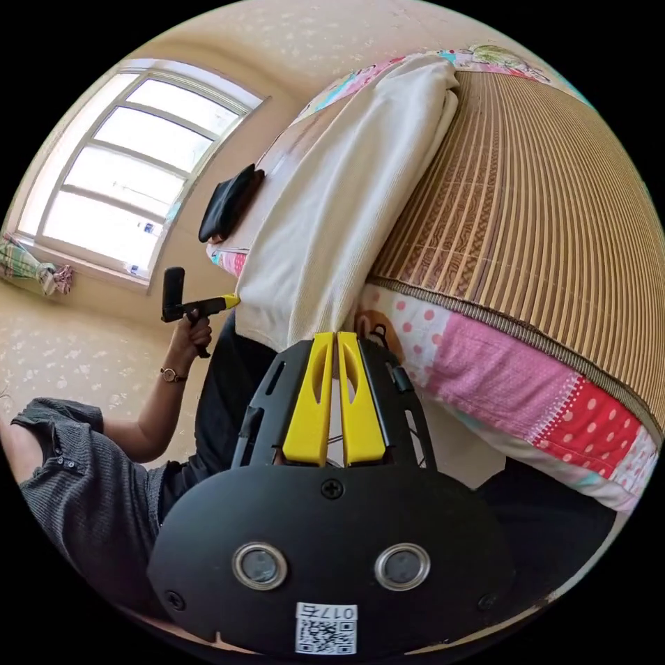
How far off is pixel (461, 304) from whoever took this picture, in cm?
13.0 cm

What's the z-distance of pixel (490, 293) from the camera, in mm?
116 mm

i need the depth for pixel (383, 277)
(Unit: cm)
18.4 cm

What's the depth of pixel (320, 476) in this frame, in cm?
4.6 cm

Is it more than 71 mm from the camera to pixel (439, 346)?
Yep

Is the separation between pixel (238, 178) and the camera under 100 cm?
Yep

